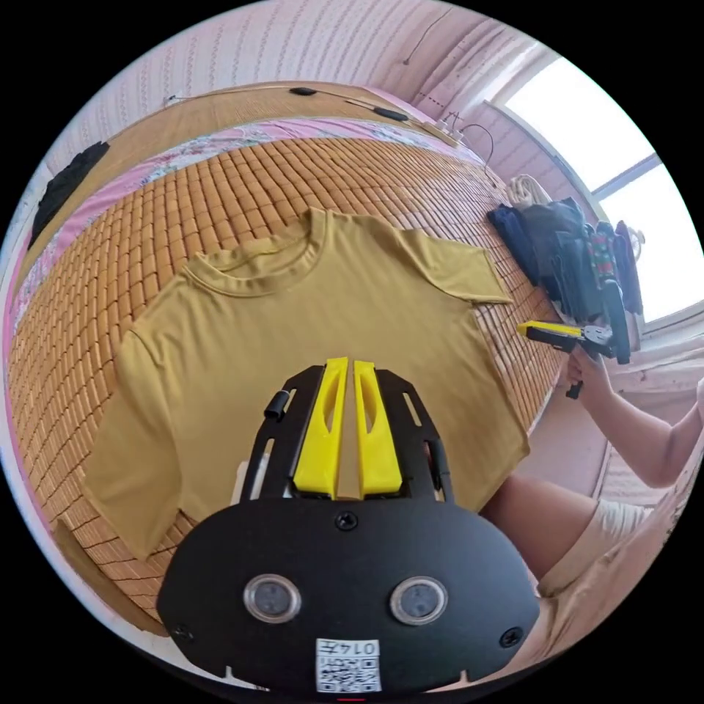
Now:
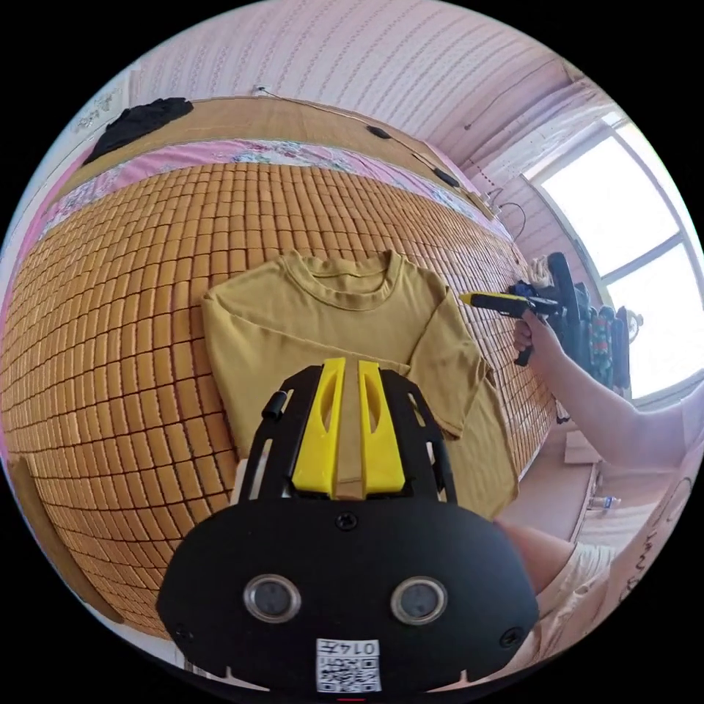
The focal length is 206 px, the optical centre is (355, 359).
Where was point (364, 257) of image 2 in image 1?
[282, 226]
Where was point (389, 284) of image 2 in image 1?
[315, 248]
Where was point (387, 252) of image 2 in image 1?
[308, 212]
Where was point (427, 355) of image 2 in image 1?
[383, 317]
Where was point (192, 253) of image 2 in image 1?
[116, 296]
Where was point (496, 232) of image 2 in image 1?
[462, 158]
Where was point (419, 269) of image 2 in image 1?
[355, 218]
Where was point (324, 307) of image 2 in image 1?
[238, 302]
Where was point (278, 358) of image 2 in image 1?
[201, 373]
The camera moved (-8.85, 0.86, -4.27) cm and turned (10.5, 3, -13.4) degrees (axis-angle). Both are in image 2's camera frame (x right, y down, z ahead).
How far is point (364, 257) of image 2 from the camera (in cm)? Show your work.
Same point in image 1: (282, 226)
Lens distortion: too large to triangulate
Estimated depth ≈ 30.9 cm
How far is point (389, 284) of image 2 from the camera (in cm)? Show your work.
Same point in image 1: (315, 248)
Lens distortion: too large to triangulate
Estimated depth ≈ 30.8 cm
